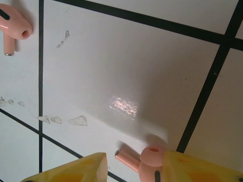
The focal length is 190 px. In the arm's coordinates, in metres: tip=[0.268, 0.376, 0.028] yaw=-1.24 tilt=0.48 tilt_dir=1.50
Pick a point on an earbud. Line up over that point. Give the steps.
Earbud: at (148, 168)
Where the gripper would land: (141, 150)
Error right in the image: about 0.006 m
Error up in the image: about -0.007 m
Image right, in the arm's axes = (cos(yaw), sin(yaw)) = (cos(-1.24), sin(-1.24)) = (0.325, -0.946)
Image up, in the arm's axes = (-sin(yaw), cos(yaw)) = (0.946, 0.325)
Move = error right * image right + error up * image up = 0.006 * (0.325, -0.946) + (-0.007) * (0.946, 0.325) = (-0.005, -0.008) m
Goal = tip + move = (0.268, 0.376) + (-0.005, -0.008) = (0.263, 0.368) m
Length of the move = sqrt((-0.005)^2 + (-0.008)^2) = 0.009 m
Lined up already (within 0.02 m)? 0.009 < 0.02, so yes
